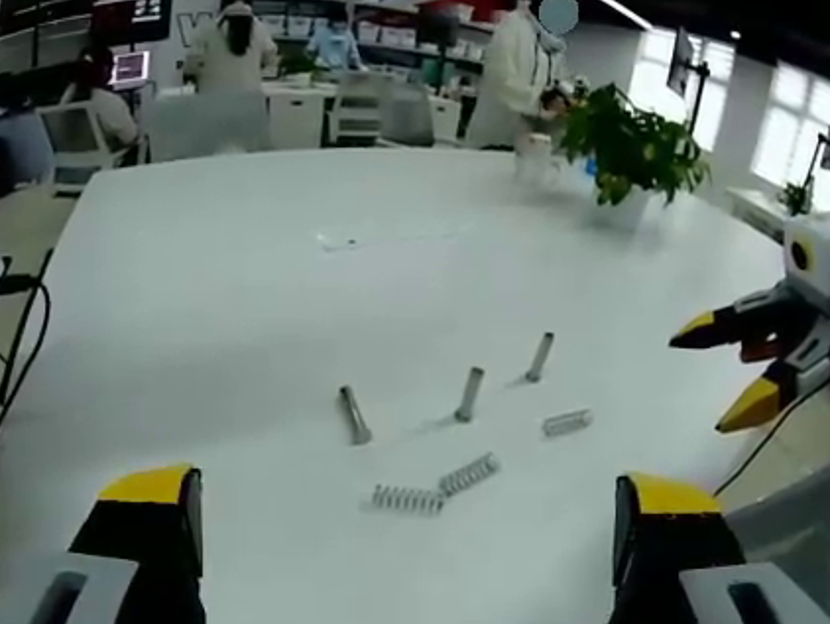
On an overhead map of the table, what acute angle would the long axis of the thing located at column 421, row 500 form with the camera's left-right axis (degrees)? 2
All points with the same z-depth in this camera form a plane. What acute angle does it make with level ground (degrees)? 56
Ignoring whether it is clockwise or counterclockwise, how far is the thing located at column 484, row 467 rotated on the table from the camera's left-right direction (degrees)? 32
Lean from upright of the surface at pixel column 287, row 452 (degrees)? 90
